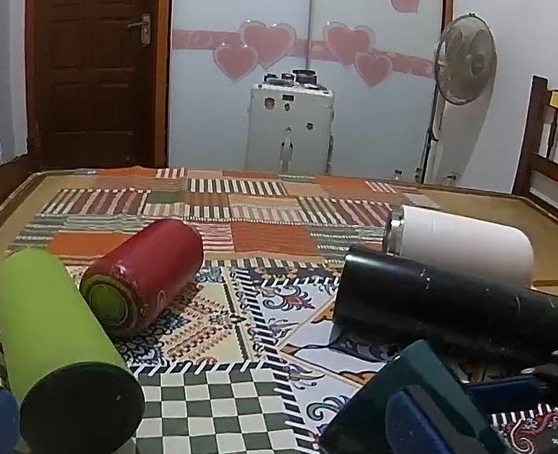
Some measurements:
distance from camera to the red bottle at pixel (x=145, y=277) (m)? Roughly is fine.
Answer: 0.29
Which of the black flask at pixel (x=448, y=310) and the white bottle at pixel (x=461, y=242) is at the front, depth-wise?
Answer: black flask
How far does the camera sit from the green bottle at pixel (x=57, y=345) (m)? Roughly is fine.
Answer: 0.18
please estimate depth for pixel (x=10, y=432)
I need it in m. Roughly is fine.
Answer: 0.09
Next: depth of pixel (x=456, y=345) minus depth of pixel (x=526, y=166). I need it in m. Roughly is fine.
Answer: -1.37
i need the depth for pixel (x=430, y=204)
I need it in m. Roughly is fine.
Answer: 1.37
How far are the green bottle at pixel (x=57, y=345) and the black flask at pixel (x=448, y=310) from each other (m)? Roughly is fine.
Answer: 0.25
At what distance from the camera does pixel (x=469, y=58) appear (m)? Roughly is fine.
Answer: 1.74
